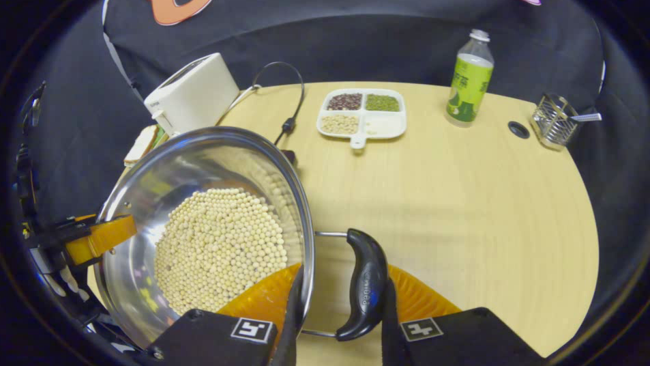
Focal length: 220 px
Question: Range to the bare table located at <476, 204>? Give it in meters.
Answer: It's roughly 0.256 meters from the lens.

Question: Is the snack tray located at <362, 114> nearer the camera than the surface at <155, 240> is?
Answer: No

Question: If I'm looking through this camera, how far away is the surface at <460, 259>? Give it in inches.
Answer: 8.6 inches or so.

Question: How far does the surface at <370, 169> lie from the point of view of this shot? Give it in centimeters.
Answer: It's 32.5 centimeters away.

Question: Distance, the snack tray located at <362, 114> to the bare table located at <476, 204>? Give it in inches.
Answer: It comes to 10.3 inches.

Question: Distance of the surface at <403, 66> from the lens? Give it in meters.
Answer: 0.498 meters from the camera.

